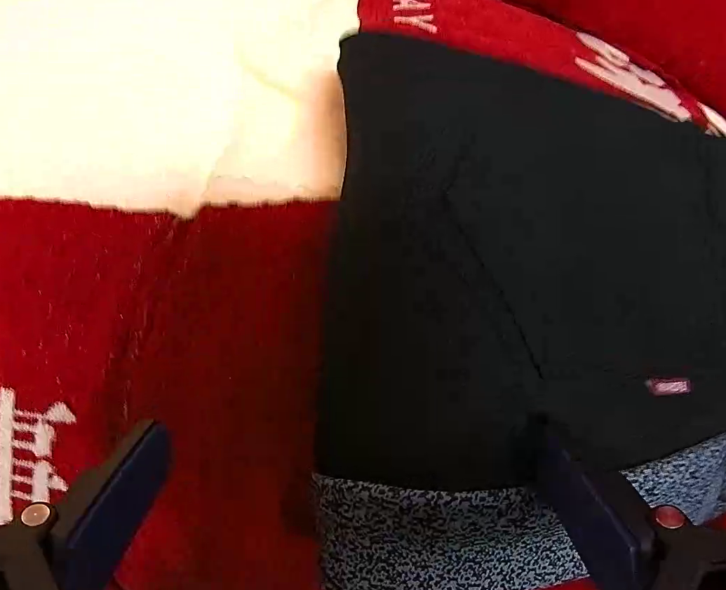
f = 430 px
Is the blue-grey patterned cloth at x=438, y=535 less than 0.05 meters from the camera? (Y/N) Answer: N
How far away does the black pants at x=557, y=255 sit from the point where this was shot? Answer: 0.125 meters from the camera.
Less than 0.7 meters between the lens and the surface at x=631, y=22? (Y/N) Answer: Y
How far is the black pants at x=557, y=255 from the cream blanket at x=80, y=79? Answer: About 0.265 meters.
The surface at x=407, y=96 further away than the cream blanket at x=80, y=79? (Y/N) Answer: N
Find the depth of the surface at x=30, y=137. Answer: 0.169 meters from the camera.
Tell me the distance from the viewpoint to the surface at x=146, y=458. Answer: About 0.092 meters from the camera.
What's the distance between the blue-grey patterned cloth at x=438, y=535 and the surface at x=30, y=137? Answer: Close to 0.256 meters.
